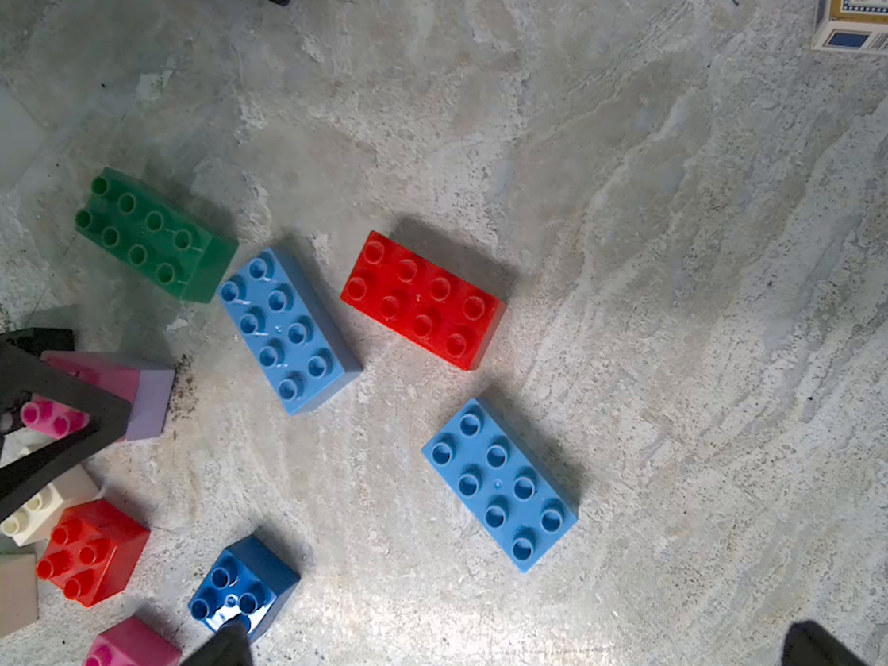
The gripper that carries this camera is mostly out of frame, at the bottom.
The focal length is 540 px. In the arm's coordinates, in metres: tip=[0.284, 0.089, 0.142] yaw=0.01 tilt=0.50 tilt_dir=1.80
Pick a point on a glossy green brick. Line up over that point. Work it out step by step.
Glossy green brick: at (126, 218)
Spot straight below the gripper: (547, 490)
Error right in the image ~ -0.192 m
Error up in the image ~ 0.106 m
Image right, in the arm's axes = (cos(yaw), sin(yaw)) = (cos(0.01), sin(0.01)) = (1.000, 0.010)
Image up, in the arm's axes = (-sin(yaw), cos(yaw)) = (-0.010, 1.000)
Move = error right * image right + error up * image up = -0.192 * (1.000, 0.010) + 0.106 * (-0.010, 1.000) = (-0.193, 0.104) m
Goal = tip + move = (0.284, 0.089) + (-0.193, 0.104) = (0.091, 0.193) m
Distance to move = sqrt((-0.193)**2 + 0.104**2) = 0.219 m
Lined up before moving (within 0.02 m)? 0.219 >= 0.02, so no
